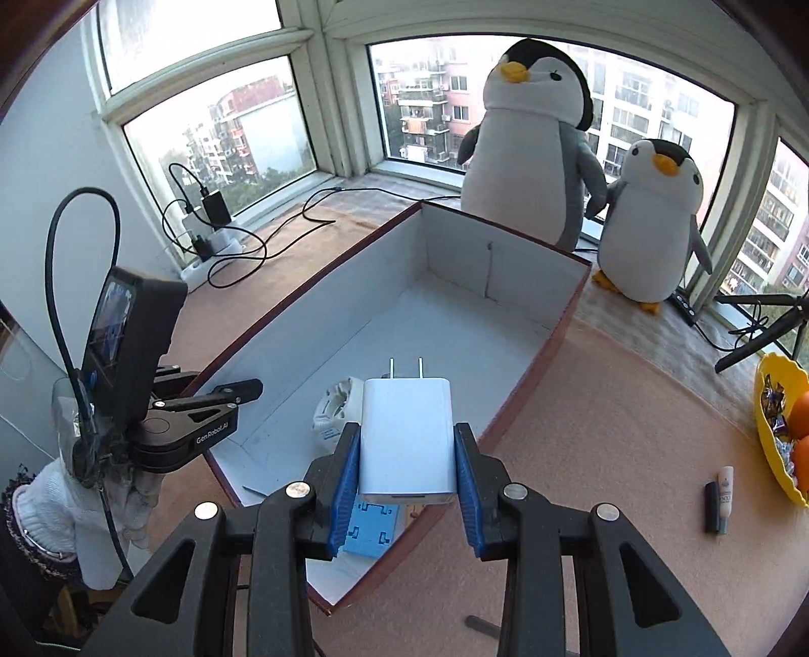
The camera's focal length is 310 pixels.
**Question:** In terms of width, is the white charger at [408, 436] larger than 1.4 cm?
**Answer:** yep

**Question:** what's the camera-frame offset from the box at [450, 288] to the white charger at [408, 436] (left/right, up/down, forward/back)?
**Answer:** left: 5.2 cm / down: 10.4 cm / back: 25.6 cm

